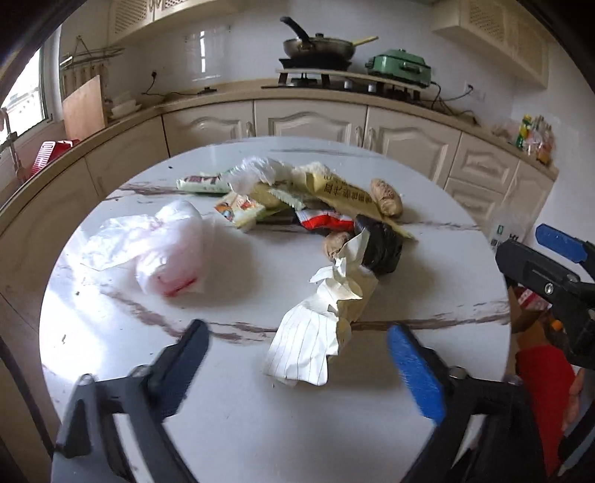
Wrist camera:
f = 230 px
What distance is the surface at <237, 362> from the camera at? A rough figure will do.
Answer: 15 centimeters.
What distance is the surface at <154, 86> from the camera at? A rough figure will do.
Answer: 105 centimeters.
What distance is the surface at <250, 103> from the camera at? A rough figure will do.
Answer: 78 centimeters.
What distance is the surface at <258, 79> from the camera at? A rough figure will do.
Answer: 107 centimeters.
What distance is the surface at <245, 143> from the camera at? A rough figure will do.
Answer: 47 centimeters.
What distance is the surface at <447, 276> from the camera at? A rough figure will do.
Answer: 20 centimeters.
